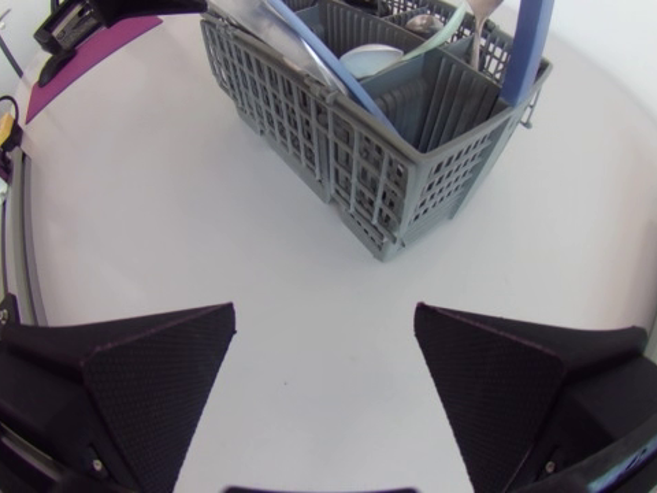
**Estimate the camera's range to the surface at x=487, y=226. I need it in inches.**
8.8 in.

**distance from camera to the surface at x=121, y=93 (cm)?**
32.9 cm.

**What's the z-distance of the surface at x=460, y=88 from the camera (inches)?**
5.6 in.

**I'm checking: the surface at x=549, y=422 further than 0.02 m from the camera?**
Yes.

